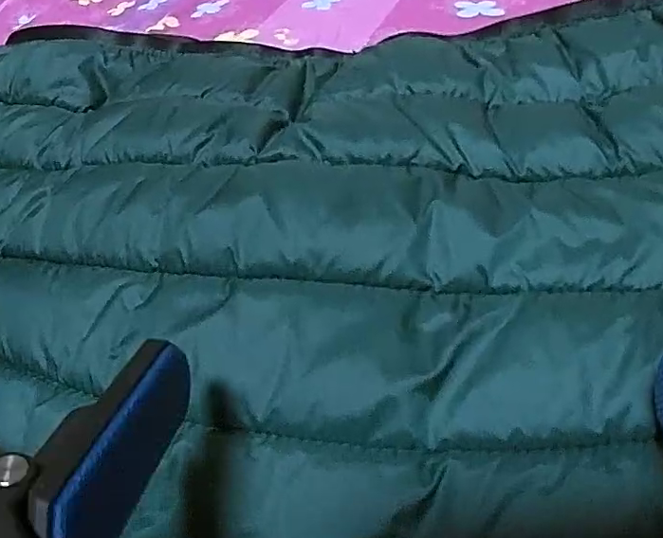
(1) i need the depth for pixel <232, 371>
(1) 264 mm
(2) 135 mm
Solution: 2
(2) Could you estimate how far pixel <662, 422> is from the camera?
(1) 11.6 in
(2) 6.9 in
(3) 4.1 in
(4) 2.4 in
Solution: 3
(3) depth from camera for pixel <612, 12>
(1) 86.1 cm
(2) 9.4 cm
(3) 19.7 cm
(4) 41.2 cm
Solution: 3
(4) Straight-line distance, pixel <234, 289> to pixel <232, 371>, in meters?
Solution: 0.022 m
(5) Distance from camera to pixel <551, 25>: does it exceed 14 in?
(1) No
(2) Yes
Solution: 1
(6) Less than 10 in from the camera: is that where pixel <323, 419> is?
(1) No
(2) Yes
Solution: 2
